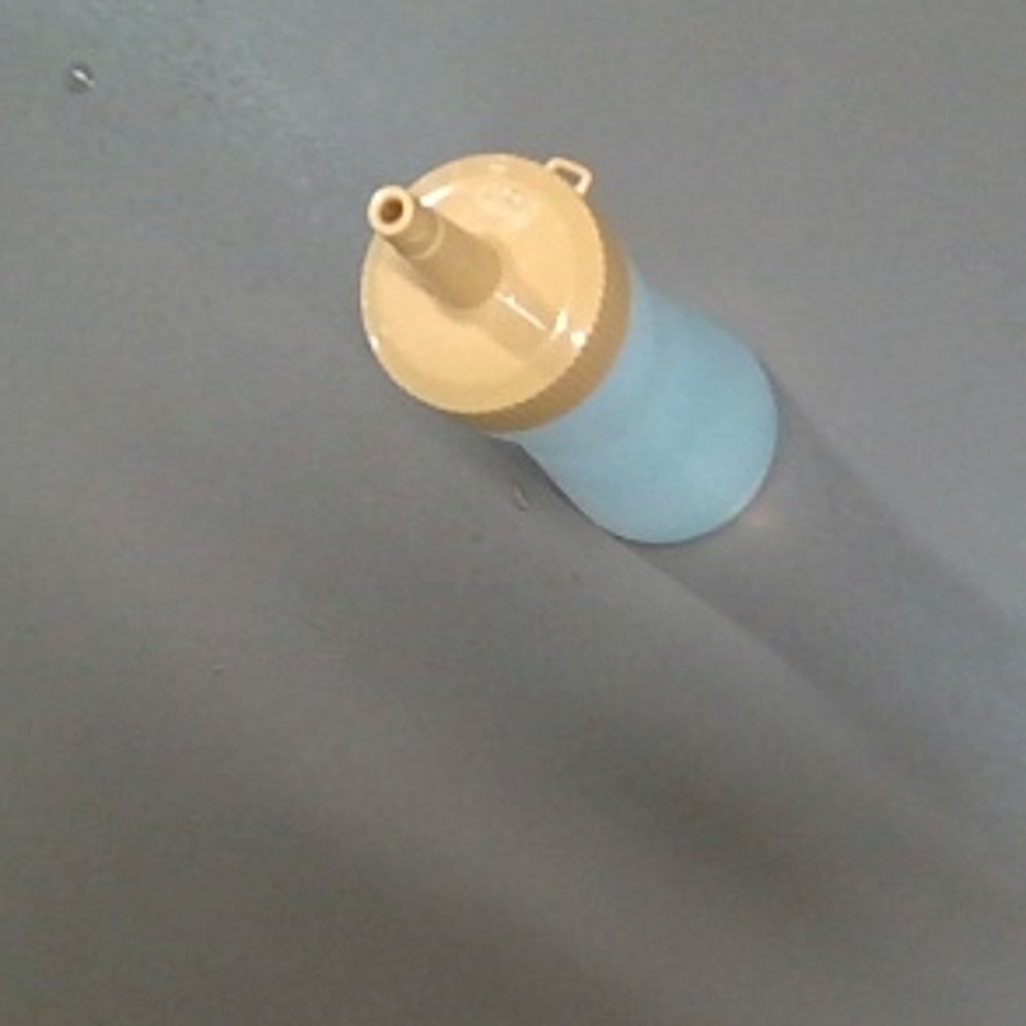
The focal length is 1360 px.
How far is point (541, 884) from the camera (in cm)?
42.9
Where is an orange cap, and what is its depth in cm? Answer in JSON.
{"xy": [491, 271], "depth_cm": 26.4}
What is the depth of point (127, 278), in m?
0.476
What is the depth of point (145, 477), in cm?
47.2
